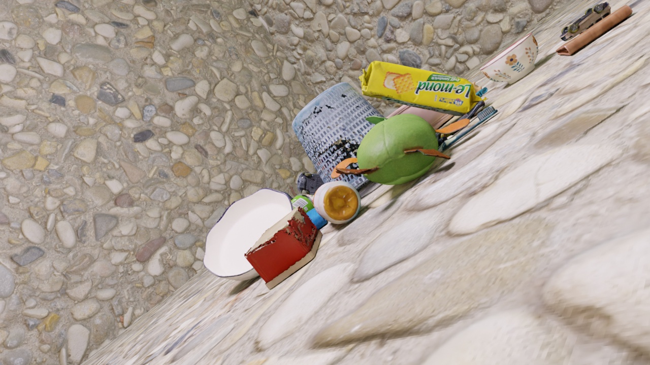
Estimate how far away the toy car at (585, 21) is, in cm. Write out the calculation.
Opposite edges: (560, 37), (608, 4)
Physical size ≈ 10.7 cm
Apparent size = √((608 - 560)² + (37 - 4)²) = 58 px
Focal length ≈ 470 px
Depth = focal length · physical size / apparent size = 470 · 10.7 / 58 = 86.7 cm
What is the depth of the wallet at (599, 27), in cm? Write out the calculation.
Opposite edges: (559, 54), (631, 8)
Physical size ≈ 14.1 cm
Apparent size = √((631 - 559)² + (54 - 8)²) = 85 px
Depth = focal length · physical size / apparent size = 470 · 14.1 / 85 = 78.0 cm
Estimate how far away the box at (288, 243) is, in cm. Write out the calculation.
Opposite edges: (255, 270), (315, 225)
Physical size ≈ 11.7 cm
Apparent size = √((315 - 255)² + (270 - 225)²) = 75 px
Depth = focal length · physical size / apparent size = 470 · 11.7 / 75 = 73.3 cm
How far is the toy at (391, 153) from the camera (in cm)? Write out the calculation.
Opposite edges: (331, 177), (469, 119)
Physical size ≈ 22.5 cm
Apparent size = √((469 - 331)² + (177 - 119)²) = 150 px
Depth = focal length · physical size / apparent size = 470 · 22.5 / 150 = 70.5 cm
